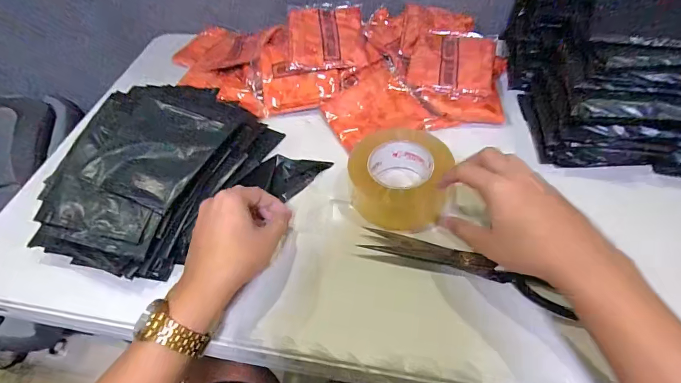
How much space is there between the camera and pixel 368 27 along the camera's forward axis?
2.061ft

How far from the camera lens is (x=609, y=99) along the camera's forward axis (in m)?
0.438

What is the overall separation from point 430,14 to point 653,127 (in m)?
0.373

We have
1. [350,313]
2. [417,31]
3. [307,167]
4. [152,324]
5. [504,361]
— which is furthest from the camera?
[417,31]

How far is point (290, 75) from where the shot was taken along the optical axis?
602 mm

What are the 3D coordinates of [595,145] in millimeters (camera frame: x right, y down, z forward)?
(312, -57, 480)

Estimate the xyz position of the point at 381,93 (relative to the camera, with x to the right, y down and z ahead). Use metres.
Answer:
(0.061, -0.148, 0.582)

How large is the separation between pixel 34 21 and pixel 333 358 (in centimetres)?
103.9

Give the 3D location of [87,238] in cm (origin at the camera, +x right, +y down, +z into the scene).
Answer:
(-28.1, 5.2, 41.2)

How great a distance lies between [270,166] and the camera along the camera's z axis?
0.522 meters

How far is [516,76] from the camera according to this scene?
24.08 inches

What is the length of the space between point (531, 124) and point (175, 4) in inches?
36.78

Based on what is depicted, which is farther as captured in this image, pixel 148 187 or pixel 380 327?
pixel 148 187

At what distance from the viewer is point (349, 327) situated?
1.284 ft

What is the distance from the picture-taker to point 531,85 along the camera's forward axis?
22.70 inches

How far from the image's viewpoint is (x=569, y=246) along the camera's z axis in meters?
0.305

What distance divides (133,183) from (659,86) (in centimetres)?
58.5

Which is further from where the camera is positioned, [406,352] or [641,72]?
[641,72]

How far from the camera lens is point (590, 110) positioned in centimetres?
44.0

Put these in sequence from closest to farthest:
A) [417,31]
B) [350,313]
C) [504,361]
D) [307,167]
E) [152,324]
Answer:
[152,324] → [504,361] → [350,313] → [307,167] → [417,31]

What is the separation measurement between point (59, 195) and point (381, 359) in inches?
15.80

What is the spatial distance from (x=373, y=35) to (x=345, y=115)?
0.502ft

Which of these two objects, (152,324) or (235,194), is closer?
(152,324)
